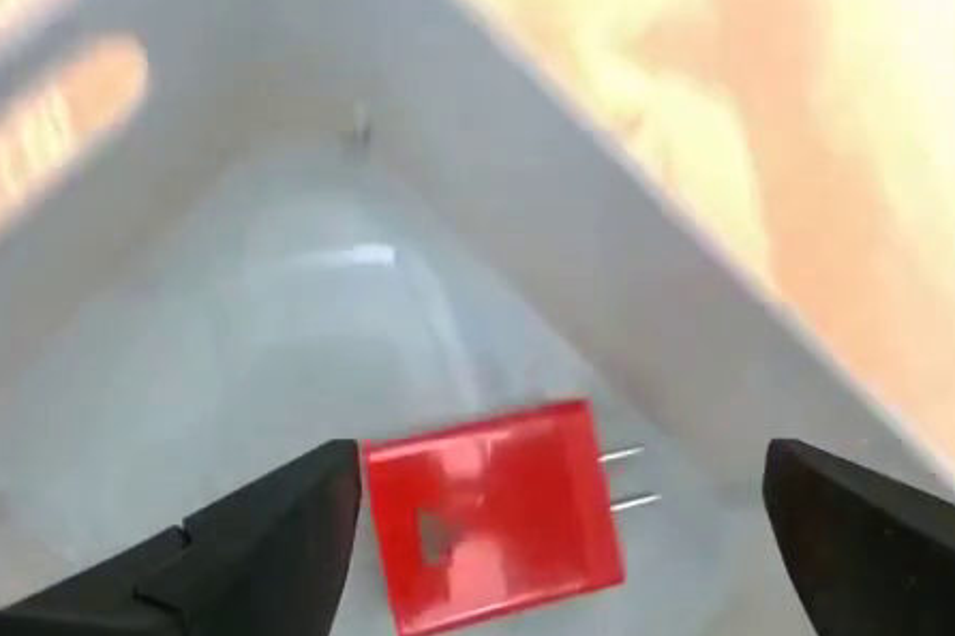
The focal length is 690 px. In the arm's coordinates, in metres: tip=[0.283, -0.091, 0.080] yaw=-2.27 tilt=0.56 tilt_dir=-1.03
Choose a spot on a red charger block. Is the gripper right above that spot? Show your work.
Red charger block: at (487, 491)
Spot straight below the gripper: (495, 465)
Gap right in the image ≈ -0.002 m
Gap up in the image ≈ -0.007 m
Image right, in the arm's axes = (cos(yaw), sin(yaw)) = (cos(-2.27), sin(-2.27)) = (-0.644, -0.765)
Image up, in the arm's axes = (-sin(yaw), cos(yaw)) = (0.765, -0.644)
Move = gap right × image right + gap up × image up = -0.002 × (-0.644, -0.765) + (-0.007) × (0.765, -0.644) = (-0.004, 0.006) m
Target = tip + move = (0.283, -0.091) + (-0.004, 0.006) = (0.279, -0.085) m
Length of the move = √((-0.004)² + 0.006²) = 0.007 m
Lined up (within 0.02 m)? 0.007 < 0.02, so yes
